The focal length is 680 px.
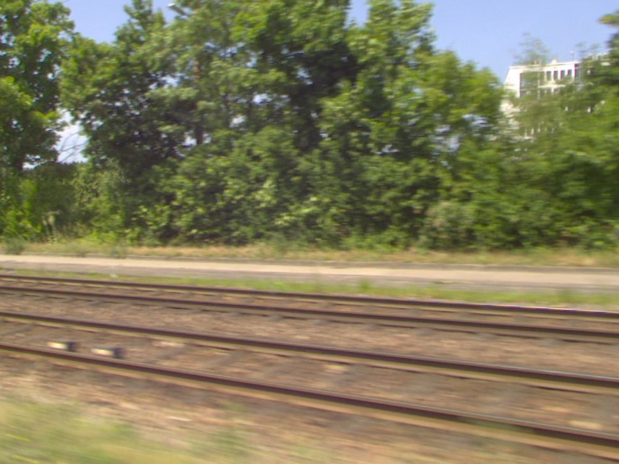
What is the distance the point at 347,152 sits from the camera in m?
19.4

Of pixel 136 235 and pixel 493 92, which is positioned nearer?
pixel 493 92

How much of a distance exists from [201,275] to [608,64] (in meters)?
10.9

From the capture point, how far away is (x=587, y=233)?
16501mm

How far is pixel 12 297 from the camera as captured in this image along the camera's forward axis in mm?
11999

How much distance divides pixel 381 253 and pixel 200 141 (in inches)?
334

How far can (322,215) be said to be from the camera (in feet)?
65.3

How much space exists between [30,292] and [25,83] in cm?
1703

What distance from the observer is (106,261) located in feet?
67.7

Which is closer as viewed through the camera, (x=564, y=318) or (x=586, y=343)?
(x=586, y=343)

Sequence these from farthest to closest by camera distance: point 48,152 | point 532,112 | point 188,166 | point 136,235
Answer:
1. point 48,152
2. point 136,235
3. point 188,166
4. point 532,112

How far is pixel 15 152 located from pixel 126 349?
22.5m

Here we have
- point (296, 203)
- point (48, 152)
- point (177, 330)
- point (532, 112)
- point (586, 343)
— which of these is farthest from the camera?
point (48, 152)

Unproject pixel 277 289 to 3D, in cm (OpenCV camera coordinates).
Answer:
(-59, 99, 1216)

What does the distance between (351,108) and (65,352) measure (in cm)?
1335

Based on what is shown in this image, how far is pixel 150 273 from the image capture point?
52.5ft

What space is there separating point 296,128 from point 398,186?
3.47 m

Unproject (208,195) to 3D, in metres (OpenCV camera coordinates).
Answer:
(-3.29, -1.15, 21.79)

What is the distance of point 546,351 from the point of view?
7219 millimetres

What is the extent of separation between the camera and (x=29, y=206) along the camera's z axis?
26778 mm

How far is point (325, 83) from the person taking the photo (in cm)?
2010

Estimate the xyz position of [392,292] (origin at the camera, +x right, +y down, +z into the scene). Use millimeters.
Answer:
(1346, 960, 11403)

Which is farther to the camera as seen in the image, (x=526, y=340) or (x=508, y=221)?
(x=508, y=221)
